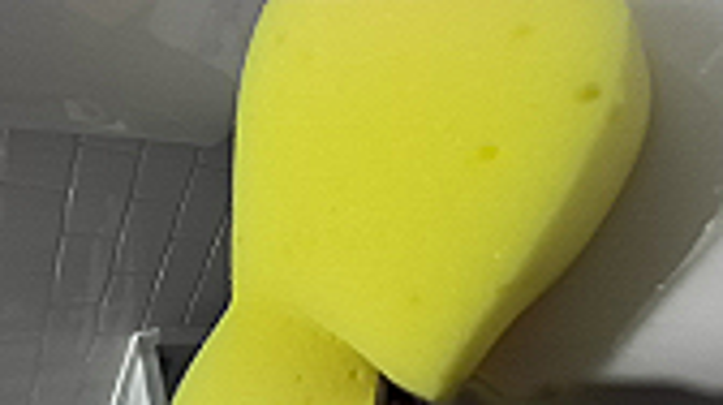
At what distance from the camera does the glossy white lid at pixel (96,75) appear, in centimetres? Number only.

33.7

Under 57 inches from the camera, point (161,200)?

Yes

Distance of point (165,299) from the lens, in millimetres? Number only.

753

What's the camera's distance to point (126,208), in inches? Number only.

23.9

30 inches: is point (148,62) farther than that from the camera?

No

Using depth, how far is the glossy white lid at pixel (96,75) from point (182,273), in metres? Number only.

0.480

